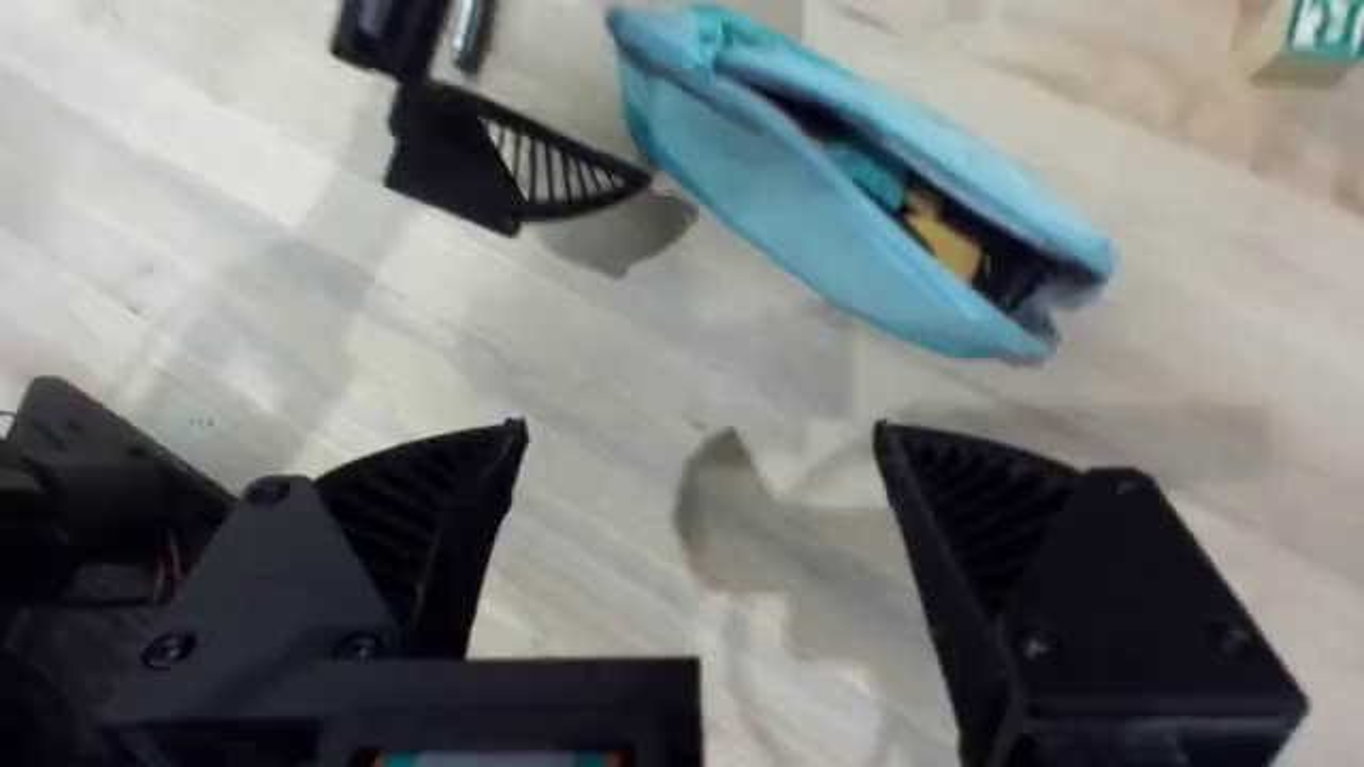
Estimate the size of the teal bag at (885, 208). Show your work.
Actual span ≈ 21.7 cm
Edges: (617, 42), (1050, 311)
Span in the image = √((1050 - 617)² + (311 - 42)²) = 510 px
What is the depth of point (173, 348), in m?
0.463
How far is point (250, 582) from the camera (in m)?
0.120
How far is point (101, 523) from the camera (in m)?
0.388
